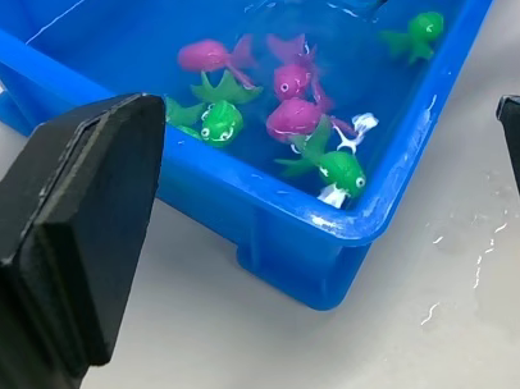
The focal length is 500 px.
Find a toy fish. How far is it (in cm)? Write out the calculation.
Position in the image: (425, 27)
Edge pixels: (391, 52), (442, 28)
Span in pixels = sqrt((442 - 391)^2 + (52 - 28)^2) = 56 px
Real span ≈ 2.9 cm
Depth = focal length * real span / span in pixels = 500 * 2.9 / 56 = 25.9 cm
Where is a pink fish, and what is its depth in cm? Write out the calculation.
Position in the image: (206, 55)
Edge pixels: (178, 62), (255, 62)
Span in pixels = 255 - 178 = 77 px
Real span ≈ 3.7 cm
Depth = focal length * real span / span in pixels = 500 * 3.7 / 77 = 24.0 cm
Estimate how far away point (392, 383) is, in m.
0.201
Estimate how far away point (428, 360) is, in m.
0.207
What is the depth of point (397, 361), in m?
0.206
